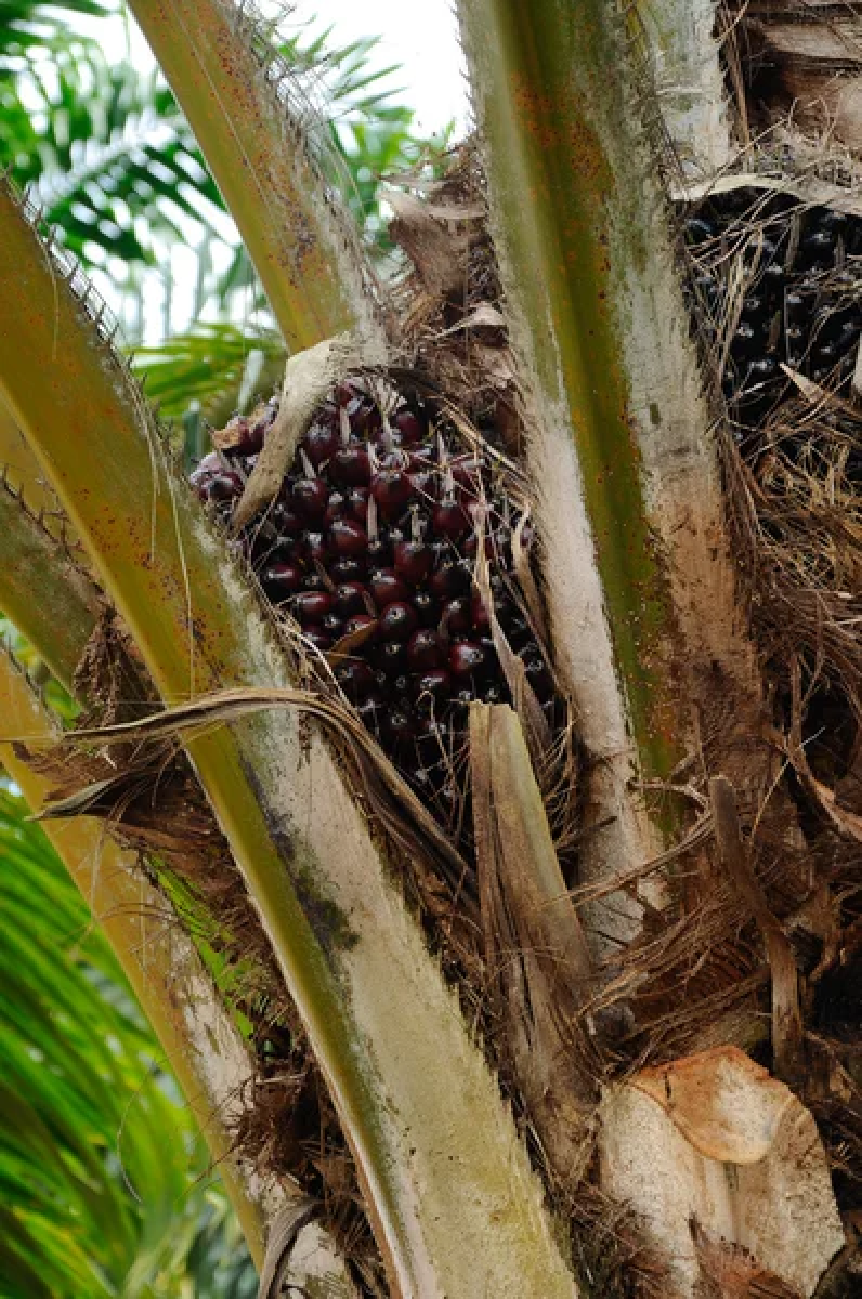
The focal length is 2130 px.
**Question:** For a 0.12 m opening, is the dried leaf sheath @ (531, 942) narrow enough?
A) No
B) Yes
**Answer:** B

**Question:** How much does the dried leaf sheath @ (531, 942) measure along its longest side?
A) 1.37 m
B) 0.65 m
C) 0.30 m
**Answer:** C

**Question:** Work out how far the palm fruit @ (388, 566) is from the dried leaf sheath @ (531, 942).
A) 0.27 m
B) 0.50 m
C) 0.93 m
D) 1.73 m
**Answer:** A

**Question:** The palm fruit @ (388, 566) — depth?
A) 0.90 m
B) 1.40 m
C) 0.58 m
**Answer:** B

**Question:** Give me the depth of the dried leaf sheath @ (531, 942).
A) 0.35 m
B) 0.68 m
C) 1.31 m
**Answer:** C

